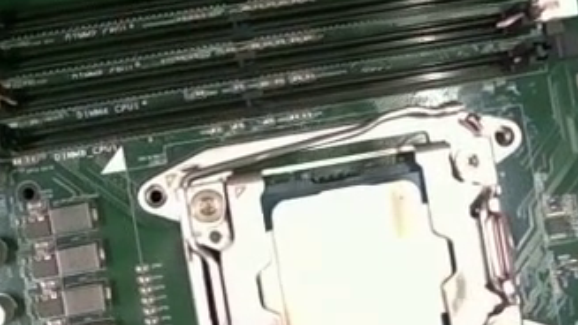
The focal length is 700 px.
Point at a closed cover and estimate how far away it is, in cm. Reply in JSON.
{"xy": [478, 177], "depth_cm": 18.1}
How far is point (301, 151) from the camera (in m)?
0.180
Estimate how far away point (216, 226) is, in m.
0.178
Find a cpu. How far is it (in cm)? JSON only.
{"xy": [357, 278], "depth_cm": 17.6}
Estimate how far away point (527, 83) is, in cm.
18.8
